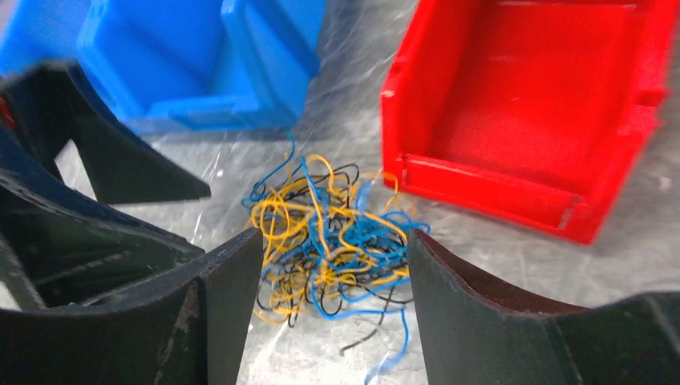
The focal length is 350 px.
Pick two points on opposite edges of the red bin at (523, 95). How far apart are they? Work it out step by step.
True size: about 12.3 cm
Edge pixels: (397, 53), (655, 129)
Size in the image = sqrt((655 - 397)^2 + (129 - 53)^2) = 269 px
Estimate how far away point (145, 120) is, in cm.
31.7
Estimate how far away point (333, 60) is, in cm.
31.5
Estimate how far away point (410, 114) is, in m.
0.211
